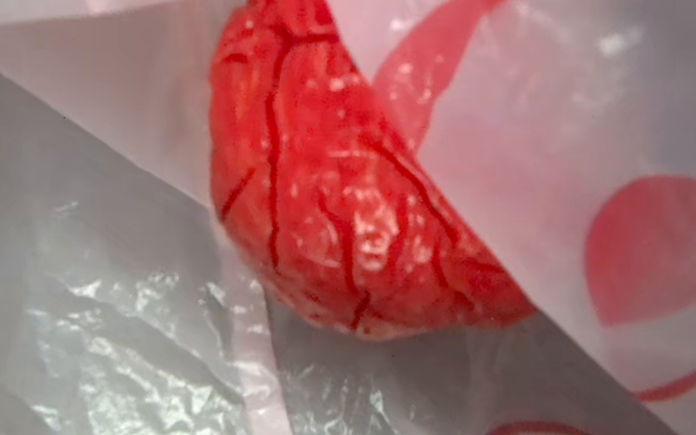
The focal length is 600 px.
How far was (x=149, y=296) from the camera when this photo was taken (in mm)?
145

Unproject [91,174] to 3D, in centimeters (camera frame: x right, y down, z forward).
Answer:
(-5.8, -1.0, 14.7)

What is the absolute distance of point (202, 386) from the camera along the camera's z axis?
0.471ft

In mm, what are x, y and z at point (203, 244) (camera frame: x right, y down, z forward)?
(-32, 5, 142)

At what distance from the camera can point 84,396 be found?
14.9 centimetres

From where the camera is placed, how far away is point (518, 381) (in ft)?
0.426

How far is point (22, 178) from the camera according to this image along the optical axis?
0.491 ft

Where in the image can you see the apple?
(335,178)

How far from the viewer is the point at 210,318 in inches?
5.62

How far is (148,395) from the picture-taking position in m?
0.146

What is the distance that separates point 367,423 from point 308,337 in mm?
22

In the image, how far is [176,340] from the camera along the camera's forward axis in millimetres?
144
